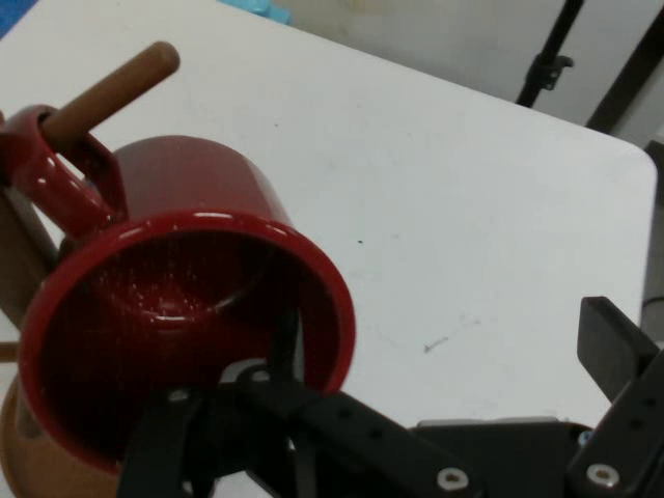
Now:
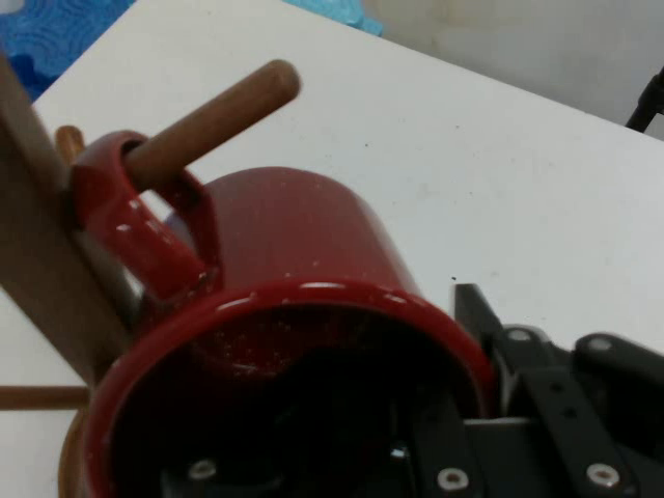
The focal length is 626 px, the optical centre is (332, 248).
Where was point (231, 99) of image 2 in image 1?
[124, 73]
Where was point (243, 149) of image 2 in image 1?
[157, 133]
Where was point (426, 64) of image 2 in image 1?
[328, 49]
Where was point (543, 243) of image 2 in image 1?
[435, 207]
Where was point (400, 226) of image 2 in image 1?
[309, 198]
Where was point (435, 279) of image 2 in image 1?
[341, 244]
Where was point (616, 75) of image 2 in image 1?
[511, 56]
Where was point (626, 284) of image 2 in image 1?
[506, 239]
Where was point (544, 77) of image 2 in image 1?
[447, 60]
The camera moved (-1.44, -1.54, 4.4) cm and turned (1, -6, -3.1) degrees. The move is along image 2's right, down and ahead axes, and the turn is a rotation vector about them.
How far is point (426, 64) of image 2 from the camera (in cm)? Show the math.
Match in image 1: (328, 49)
Lens distortion: small
Corrected for the turn = (328, 49) rotated by (-1, 6, 3.1) degrees = (404, 62)
Parallax in x = 404 - 426 = -22 px
Pixels from centre = 404 - 332 = 72 px
Depth = (focal length * move right - pixels from centre * move ahead) / parallax = (626 * (-1.44) - 72 * 4.4) / (-22) = (-901.44 - 316.8) / (-22) = -1218.24 / (-22) = 55.4 cm
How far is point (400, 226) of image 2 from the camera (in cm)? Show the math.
Match in image 1: (309, 198)
Lens distortion: small
Corrected for the turn = (309, 198) rotated by (-1, 6, 3.1) degrees = (377, 210)
Parallax in x = 377 - 400 = -23 px
Pixels from centre = 377 - 332 = 45 px
Depth = (focal length * move right - pixels from centre * move ahead) / parallax = (626 * (-1.44) - 45 * 4.4) / (-23) = (-901.44 - 198) / (-23) = -1099.44 / (-23) = 47.8 cm
